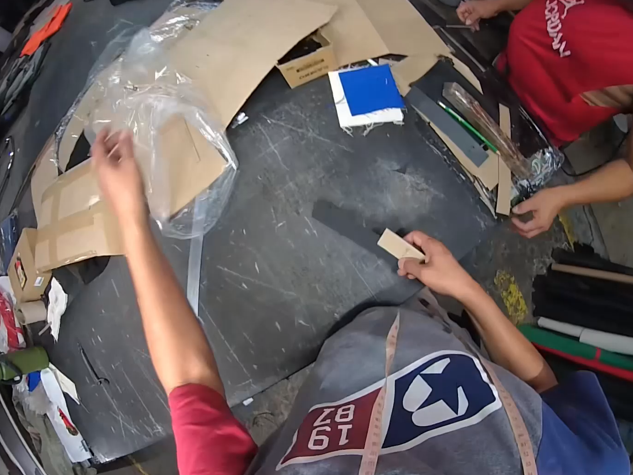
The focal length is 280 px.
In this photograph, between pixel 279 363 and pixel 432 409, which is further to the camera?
pixel 279 363

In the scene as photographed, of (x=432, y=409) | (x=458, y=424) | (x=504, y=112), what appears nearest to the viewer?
(x=458, y=424)

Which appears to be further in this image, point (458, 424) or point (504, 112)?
point (504, 112)

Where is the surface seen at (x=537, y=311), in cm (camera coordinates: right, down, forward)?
(134.7, 41.8, 128.6)

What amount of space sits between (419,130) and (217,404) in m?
0.59

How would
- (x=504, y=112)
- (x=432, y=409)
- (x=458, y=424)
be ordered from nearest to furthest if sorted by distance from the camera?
(x=458, y=424), (x=432, y=409), (x=504, y=112)

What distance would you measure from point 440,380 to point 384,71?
1.903 ft

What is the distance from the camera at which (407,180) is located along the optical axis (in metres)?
0.53

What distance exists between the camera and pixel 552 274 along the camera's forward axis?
1.27 meters

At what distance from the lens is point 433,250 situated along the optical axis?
1.356ft

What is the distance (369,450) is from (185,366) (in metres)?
0.25

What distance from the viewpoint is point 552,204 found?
449 millimetres

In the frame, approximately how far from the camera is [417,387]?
10.23 inches

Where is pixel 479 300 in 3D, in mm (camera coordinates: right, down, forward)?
(242, 89, 364)

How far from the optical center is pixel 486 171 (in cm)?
51.8

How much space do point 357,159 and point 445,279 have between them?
0.932 ft

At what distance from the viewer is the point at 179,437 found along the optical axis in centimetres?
23.2

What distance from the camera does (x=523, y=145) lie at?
0.52 meters

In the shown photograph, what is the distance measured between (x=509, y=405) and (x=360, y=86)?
0.59m

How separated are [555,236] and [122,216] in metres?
1.96

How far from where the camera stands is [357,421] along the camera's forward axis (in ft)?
0.83

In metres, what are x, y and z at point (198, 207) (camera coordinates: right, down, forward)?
(-0.249, -0.066, 0.566)

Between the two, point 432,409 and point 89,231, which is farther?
point 89,231
